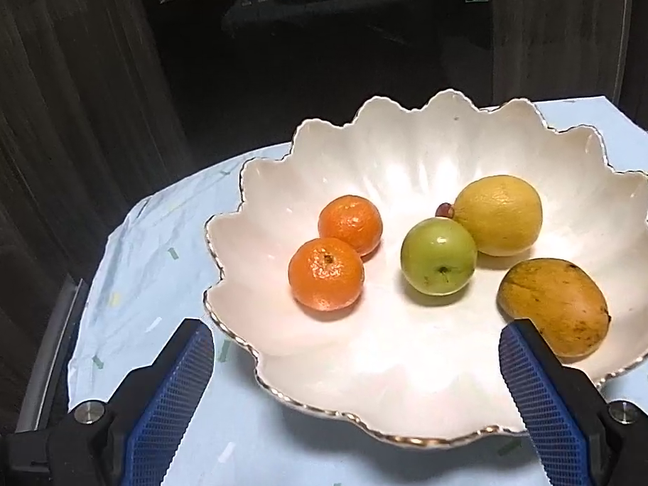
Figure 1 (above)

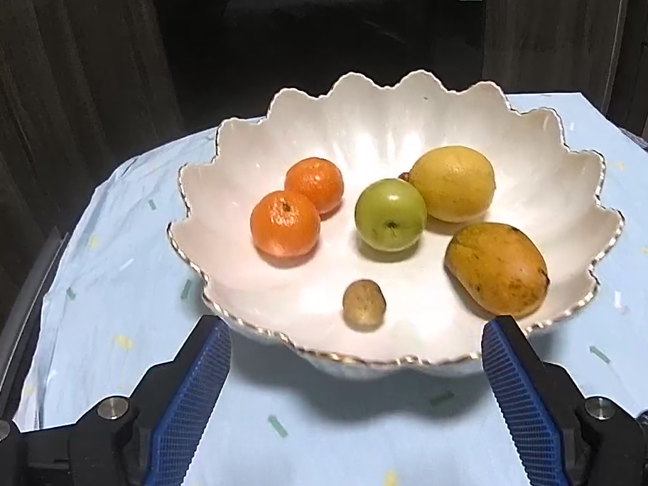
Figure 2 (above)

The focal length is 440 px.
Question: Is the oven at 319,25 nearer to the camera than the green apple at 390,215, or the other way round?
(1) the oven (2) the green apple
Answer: (2)

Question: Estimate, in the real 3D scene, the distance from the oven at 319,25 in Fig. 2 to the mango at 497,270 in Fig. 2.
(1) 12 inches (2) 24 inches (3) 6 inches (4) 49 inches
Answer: (2)

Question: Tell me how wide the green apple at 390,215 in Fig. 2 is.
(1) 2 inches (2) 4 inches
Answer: (1)

